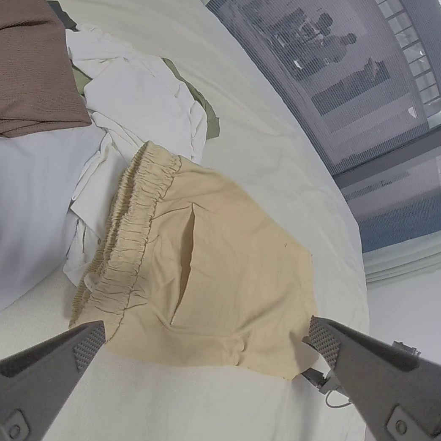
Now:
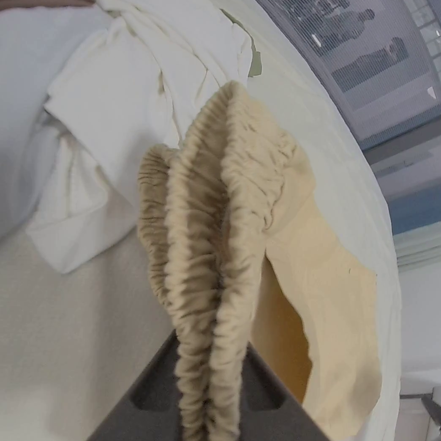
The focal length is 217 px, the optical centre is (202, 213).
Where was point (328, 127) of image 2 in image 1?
[290, 164]
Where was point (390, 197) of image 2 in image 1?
[367, 215]
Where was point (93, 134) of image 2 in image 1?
[97, 223]
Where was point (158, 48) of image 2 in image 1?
[131, 158]
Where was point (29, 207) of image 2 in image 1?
[64, 258]
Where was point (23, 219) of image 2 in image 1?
[60, 264]
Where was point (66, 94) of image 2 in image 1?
[81, 200]
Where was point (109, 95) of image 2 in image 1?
[104, 198]
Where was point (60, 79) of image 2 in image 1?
[76, 189]
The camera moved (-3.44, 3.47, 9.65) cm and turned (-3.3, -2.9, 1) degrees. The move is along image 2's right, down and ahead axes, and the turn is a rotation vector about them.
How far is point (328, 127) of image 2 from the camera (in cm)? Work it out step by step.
In image 1: (290, 164)
Lens distortion: too large to triangulate
Depth ≈ 48.3 cm
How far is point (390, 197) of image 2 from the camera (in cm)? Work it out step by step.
In image 1: (367, 215)
Lens distortion: too large to triangulate
Depth ≈ 107.3 cm
